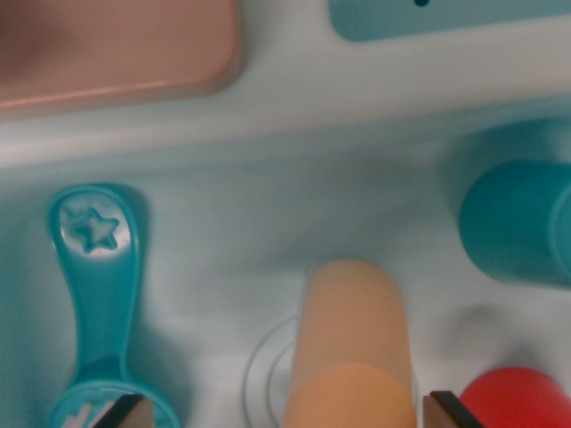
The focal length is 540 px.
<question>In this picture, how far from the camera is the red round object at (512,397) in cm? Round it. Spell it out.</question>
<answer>Seventeen centimetres.</answer>
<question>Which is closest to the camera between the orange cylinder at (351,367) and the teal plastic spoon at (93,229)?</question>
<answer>The orange cylinder.</answer>
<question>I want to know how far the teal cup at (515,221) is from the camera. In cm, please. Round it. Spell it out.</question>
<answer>Fourteen centimetres.</answer>
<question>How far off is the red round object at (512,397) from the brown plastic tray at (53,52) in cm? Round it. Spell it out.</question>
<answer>Fifteen centimetres.</answer>
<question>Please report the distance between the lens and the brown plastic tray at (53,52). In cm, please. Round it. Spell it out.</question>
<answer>Ten centimetres.</answer>
